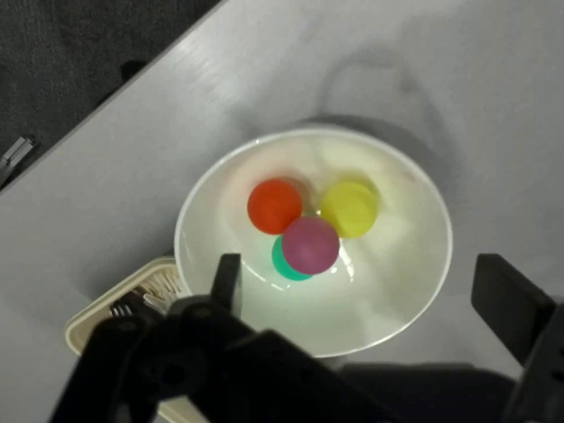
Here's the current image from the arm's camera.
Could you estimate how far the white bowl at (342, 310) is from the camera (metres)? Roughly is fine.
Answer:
0.33 metres
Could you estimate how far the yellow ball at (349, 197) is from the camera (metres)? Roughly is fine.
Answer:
0.30 metres
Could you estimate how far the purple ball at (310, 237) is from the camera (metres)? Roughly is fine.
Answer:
0.29 metres
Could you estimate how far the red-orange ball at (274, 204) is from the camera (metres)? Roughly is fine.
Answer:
0.31 metres
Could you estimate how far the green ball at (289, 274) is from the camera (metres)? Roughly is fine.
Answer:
0.33 metres
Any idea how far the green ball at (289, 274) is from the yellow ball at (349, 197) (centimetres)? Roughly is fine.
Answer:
8 centimetres
